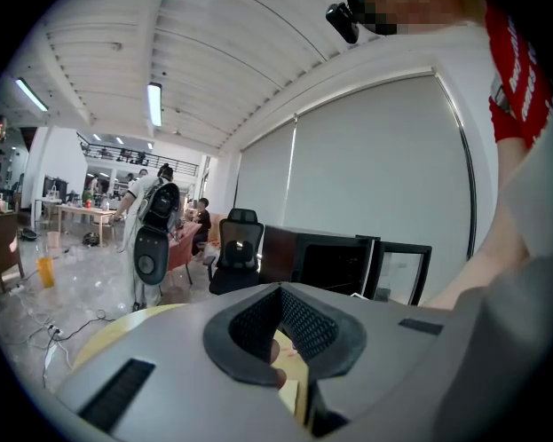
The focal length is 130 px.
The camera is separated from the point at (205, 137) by 2856 mm.
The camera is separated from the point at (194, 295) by 1453 mm.
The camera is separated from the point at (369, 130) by 908 mm.
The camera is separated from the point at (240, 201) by 2664 mm.
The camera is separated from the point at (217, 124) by 2370 mm.
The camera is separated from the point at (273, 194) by 1856 mm.
